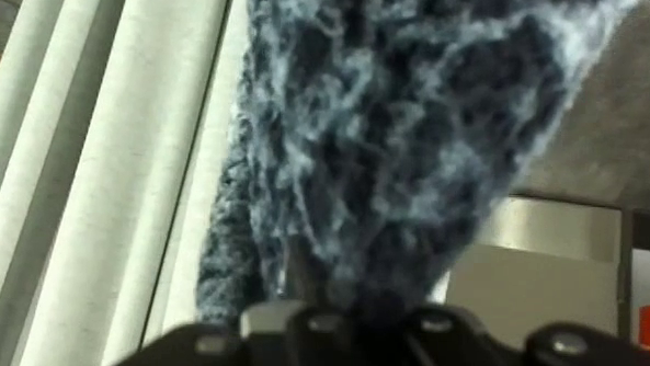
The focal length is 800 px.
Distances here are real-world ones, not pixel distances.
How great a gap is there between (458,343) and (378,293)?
0.058 ft

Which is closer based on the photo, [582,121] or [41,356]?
[41,356]

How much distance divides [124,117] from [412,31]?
4.705 ft

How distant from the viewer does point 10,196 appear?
1.464 metres

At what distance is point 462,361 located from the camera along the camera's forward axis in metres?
0.123

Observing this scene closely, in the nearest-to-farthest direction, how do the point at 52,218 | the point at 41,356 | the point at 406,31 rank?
the point at 406,31
the point at 41,356
the point at 52,218

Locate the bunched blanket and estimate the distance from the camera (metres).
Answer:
(438, 31), 0.148 metres

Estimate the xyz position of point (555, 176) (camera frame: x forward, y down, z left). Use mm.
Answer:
(3057, -21, -798)

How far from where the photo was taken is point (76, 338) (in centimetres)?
137.8

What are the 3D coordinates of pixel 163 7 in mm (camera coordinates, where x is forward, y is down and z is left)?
(1623, -363, 330)

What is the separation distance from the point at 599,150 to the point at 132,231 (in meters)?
1.860

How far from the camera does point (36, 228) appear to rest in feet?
4.884

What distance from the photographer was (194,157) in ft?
5.038

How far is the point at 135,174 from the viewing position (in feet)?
4.950

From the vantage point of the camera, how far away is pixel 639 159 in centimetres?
285.7

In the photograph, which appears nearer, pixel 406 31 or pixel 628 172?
pixel 406 31

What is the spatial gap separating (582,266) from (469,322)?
3.062 m

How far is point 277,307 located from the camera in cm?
14.1
